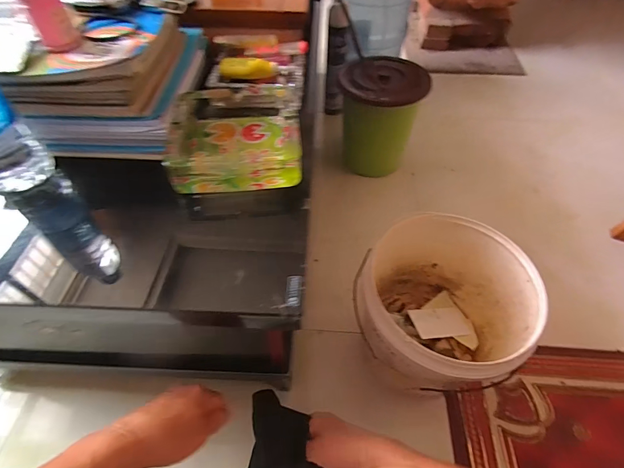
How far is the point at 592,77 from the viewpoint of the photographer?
50.59 inches

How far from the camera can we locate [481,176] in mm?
1011

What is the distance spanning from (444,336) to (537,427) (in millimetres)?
219

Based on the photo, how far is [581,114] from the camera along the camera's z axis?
1.204m

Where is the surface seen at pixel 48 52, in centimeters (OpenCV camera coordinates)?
(-27.1, -18.7, 36.2)

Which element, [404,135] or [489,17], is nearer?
[404,135]

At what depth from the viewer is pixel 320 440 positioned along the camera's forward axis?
1.400ft

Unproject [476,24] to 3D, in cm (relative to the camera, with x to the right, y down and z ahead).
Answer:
(61.3, -78.0, 130.9)

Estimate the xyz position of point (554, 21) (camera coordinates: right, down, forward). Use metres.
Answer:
(1.158, -1.014, 1.685)

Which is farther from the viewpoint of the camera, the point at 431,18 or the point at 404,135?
the point at 431,18

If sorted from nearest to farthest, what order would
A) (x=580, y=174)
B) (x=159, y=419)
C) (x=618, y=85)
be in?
1. (x=159, y=419)
2. (x=580, y=174)
3. (x=618, y=85)

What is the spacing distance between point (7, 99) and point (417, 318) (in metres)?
0.677

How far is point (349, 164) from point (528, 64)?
2.810ft

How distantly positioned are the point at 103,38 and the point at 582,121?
138.7cm

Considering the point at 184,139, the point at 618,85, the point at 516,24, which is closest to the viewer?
the point at 184,139

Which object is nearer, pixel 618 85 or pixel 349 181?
pixel 349 181

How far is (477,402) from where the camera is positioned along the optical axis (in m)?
0.668

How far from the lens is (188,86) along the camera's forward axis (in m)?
0.441

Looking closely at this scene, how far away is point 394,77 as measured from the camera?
0.837 meters

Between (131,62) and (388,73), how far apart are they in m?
0.655

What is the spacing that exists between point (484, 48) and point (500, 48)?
0.219 ft

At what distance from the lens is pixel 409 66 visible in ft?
2.816

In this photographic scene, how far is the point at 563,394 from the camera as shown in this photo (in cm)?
66.7
